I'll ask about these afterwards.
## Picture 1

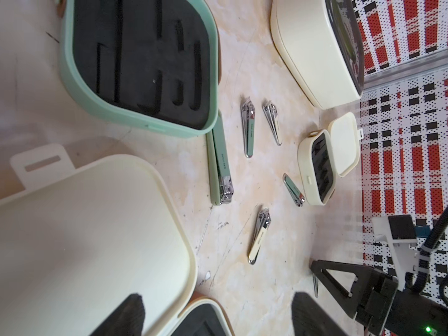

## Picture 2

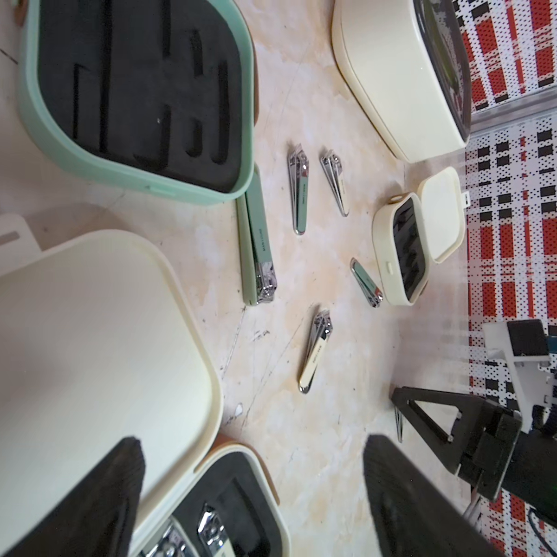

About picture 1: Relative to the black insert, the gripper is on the right.
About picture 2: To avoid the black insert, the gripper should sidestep right.
